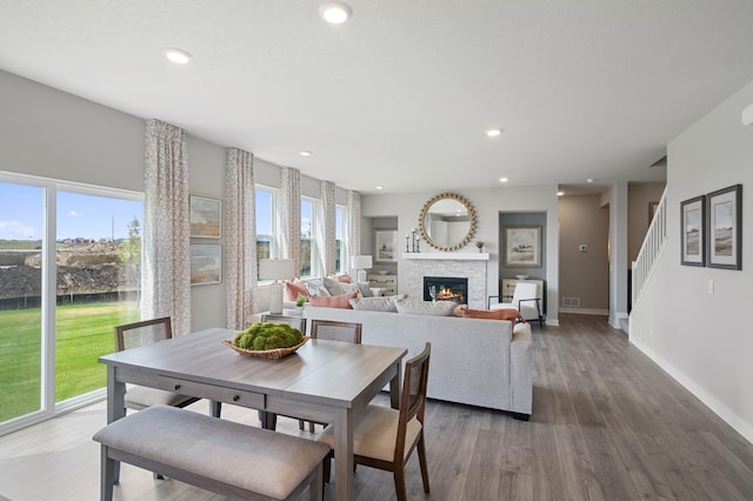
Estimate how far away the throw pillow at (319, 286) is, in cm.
570.7
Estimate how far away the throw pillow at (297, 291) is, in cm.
544.1
